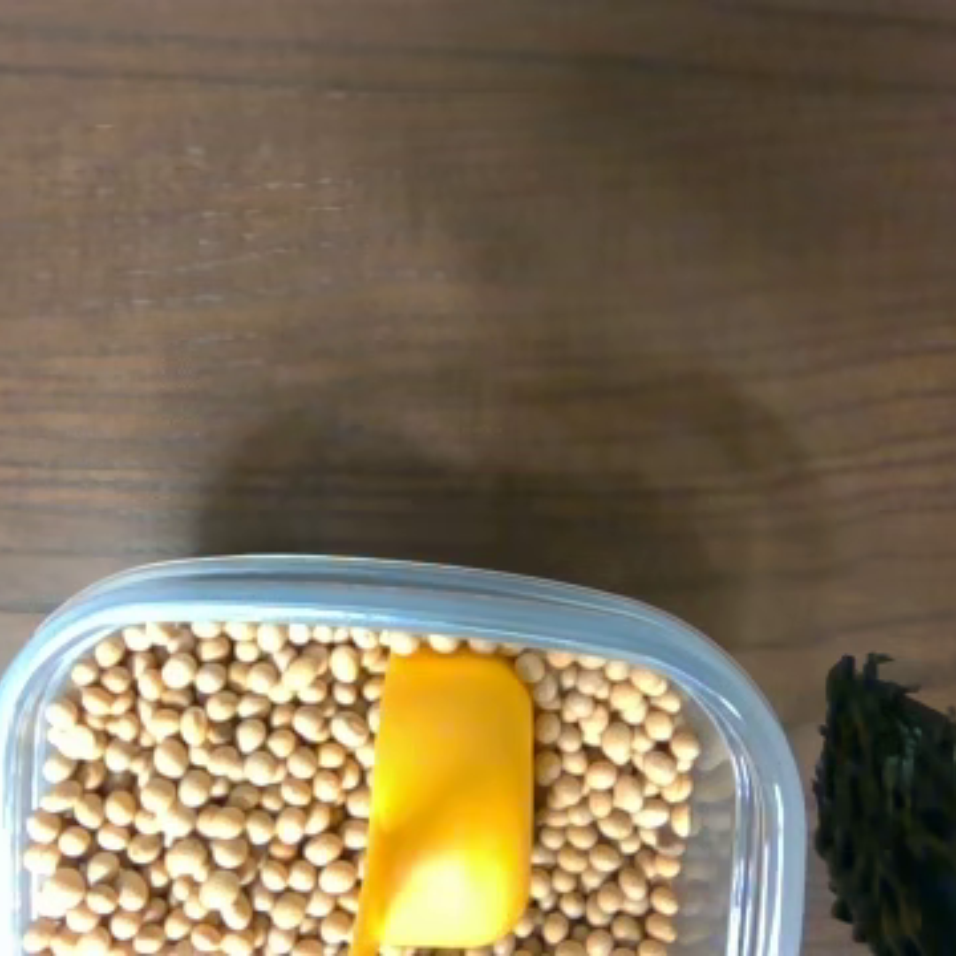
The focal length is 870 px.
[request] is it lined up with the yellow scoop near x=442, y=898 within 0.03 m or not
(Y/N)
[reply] N
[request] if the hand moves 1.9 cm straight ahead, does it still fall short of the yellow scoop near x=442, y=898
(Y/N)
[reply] Y
